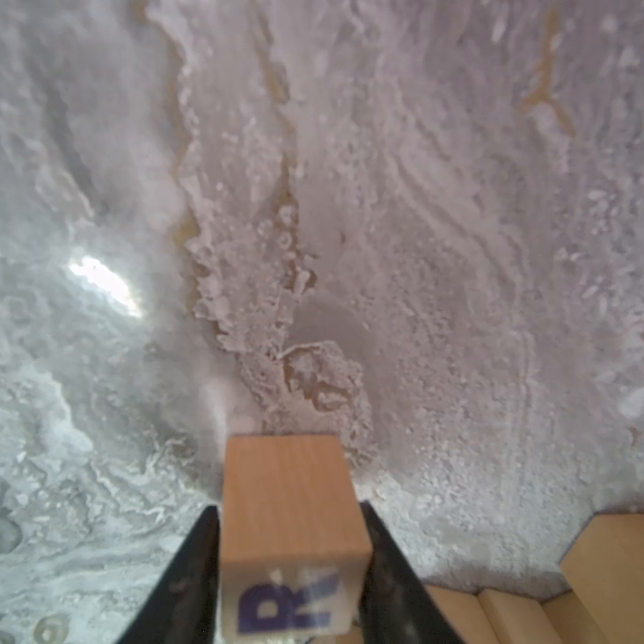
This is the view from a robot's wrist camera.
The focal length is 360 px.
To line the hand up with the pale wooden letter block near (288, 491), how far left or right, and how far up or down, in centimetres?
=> left 0.0 cm, up 1.8 cm
